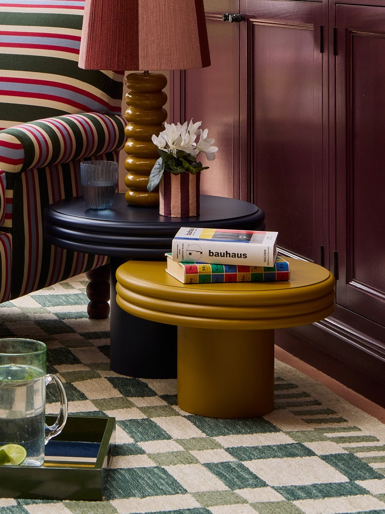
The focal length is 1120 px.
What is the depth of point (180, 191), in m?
2.621
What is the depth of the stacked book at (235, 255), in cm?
233.4
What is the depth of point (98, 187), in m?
2.682
